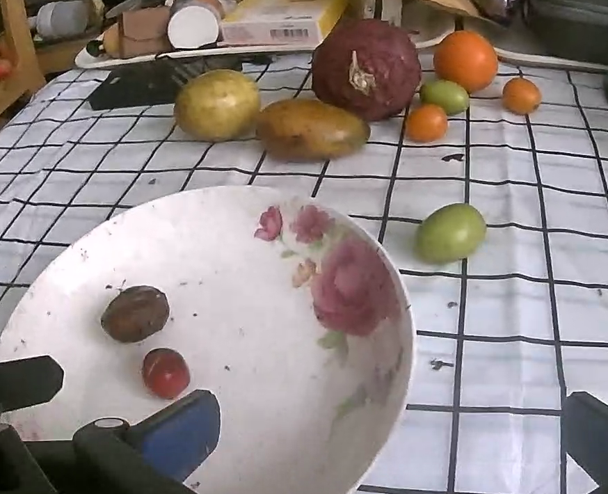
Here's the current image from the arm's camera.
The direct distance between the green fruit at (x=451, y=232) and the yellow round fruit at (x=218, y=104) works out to 19.1 cm.
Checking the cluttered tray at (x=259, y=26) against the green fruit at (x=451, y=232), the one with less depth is the green fruit.
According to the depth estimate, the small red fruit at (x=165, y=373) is 21.9 cm from the camera.
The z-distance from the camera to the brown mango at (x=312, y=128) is 32.8 cm.
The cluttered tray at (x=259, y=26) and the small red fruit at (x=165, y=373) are 38.3 cm apart.
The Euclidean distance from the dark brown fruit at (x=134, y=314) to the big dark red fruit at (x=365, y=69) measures 21.5 cm.
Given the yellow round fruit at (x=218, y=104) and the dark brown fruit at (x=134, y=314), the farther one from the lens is the yellow round fruit.
